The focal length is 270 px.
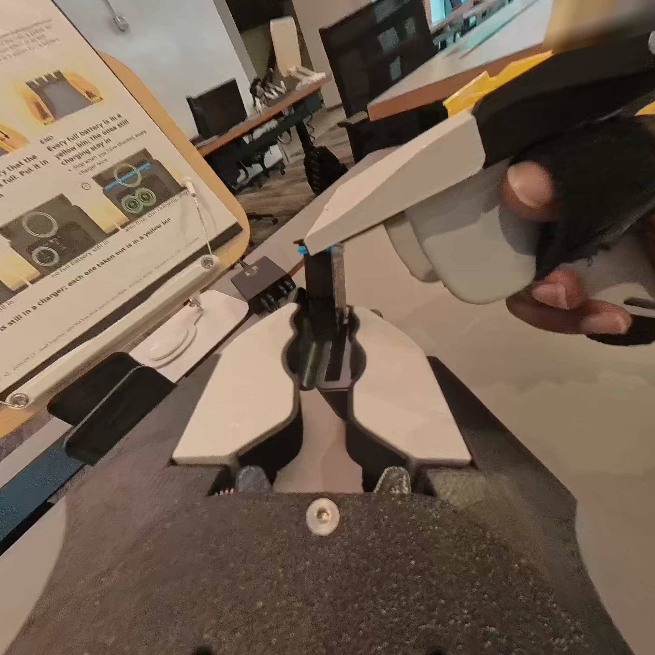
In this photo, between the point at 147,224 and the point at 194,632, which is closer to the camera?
the point at 194,632

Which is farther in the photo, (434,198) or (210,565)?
(434,198)

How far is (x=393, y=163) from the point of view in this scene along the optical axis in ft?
0.26

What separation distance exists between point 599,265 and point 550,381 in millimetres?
111

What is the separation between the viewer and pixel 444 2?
4509 millimetres

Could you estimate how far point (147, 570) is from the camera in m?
0.04

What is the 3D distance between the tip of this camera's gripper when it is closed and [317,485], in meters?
0.13

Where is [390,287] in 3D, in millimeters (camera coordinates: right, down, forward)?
(72, -46, 316)

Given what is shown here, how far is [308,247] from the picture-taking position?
0.308 ft

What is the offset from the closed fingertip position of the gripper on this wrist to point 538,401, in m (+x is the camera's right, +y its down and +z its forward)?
(0.139, 0.058, 0.036)

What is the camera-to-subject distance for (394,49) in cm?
121.5

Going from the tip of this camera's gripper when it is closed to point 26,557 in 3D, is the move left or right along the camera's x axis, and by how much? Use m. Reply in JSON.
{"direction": "left", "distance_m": 0.271}

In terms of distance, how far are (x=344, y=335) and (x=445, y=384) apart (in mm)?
56

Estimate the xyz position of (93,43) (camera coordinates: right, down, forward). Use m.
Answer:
(-2.563, -3.121, 3.016)

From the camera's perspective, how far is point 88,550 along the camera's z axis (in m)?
0.05

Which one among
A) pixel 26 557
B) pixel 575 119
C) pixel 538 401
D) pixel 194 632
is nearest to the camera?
pixel 194 632

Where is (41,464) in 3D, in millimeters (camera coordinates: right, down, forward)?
(-347, 167, 334)

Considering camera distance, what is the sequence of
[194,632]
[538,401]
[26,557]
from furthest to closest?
[26,557]
[538,401]
[194,632]

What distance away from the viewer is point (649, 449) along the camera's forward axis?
0.475 feet

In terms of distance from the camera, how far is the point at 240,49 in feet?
16.25

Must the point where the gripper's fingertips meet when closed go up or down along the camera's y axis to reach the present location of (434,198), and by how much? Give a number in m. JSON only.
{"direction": "up", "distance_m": 0.029}

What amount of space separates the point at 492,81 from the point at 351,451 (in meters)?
0.56

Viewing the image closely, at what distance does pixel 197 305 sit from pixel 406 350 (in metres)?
0.41

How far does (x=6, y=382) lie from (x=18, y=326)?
48 mm

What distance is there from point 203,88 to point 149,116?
501.0 cm

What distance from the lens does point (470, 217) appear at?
83 mm
